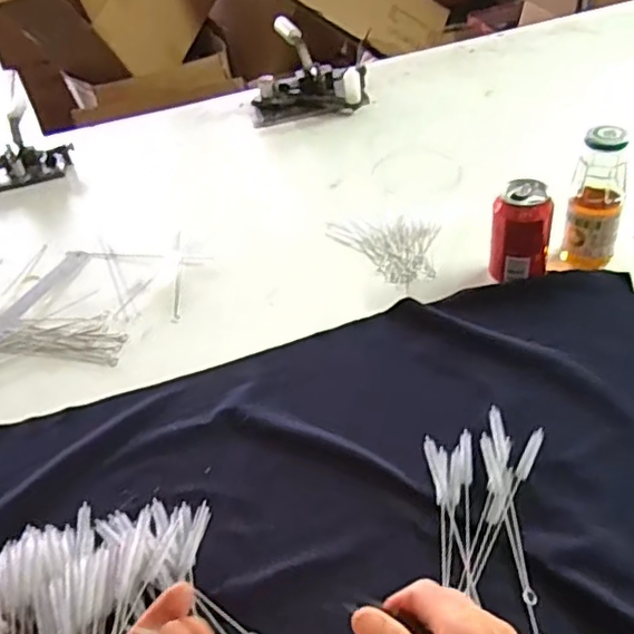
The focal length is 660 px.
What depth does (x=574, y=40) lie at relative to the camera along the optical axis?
1.205 metres

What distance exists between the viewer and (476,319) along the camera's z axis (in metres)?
0.722

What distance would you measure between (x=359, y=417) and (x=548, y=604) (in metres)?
0.228

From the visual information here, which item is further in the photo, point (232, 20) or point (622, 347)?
point (232, 20)

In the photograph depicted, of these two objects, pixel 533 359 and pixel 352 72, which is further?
pixel 352 72

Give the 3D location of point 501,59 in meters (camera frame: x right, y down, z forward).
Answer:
(0.338, -0.470, 1.196)

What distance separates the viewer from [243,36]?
71.41 inches

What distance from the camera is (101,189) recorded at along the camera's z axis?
1069 millimetres

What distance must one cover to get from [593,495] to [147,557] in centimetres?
37.5

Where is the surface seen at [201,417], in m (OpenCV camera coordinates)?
(-0.117, 0.101, 0.662)

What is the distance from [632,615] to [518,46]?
1061mm

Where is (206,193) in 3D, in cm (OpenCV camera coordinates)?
(-16.8, -18.8, 99.4)

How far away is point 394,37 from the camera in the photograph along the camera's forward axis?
6.313ft

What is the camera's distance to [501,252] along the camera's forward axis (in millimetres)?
736

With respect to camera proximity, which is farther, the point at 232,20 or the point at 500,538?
the point at 232,20

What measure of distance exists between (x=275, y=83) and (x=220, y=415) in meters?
0.695

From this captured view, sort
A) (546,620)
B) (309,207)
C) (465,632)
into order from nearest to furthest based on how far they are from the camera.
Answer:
(465,632)
(546,620)
(309,207)

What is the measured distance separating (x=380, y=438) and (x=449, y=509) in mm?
95

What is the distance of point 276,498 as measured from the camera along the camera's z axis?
1.934 ft

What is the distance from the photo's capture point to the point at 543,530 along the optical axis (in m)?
0.533

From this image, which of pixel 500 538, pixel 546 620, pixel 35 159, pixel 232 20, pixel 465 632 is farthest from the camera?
pixel 232 20

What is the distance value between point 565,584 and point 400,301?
0.351m

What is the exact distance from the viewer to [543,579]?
19.80 inches
